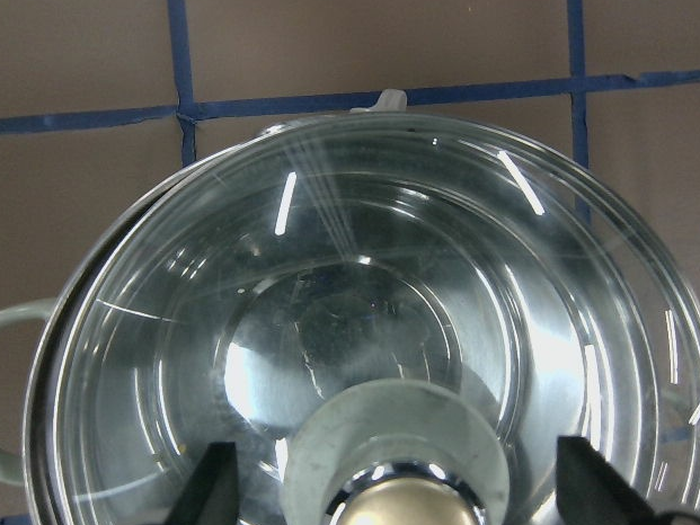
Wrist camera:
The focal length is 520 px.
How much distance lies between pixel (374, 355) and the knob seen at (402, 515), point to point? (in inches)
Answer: 6.4
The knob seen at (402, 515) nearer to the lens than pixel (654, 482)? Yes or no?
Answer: Yes
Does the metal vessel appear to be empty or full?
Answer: The metal vessel appears to be empty.
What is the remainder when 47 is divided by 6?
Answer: The remainder is 5.
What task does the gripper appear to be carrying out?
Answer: The gripper appears to be handling the transparent lid of a metal pot by its knob.
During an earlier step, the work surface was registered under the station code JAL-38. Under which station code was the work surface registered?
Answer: The work surface was registered under the station code JAL-38.
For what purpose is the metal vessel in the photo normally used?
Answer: Cooking food
